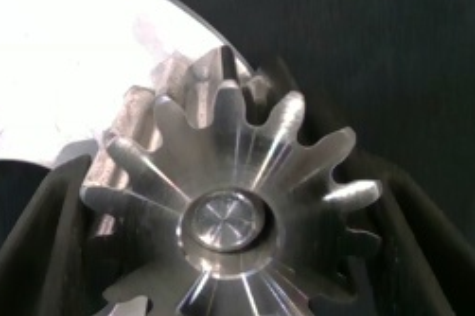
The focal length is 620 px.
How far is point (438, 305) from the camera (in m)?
0.083
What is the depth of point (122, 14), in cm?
11.6
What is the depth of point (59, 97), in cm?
12.3
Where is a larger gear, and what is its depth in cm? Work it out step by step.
Position in the image: (231, 222)
Endpoints: (115, 138), (346, 297)
Size in pixels = √((346 − 115)² + (297 − 138)²) = 280 px
Real size ≈ 4.6 cm
Depth = focal length × real size / size in pixels = 620 × 4.6 / 280 = 10.2 cm
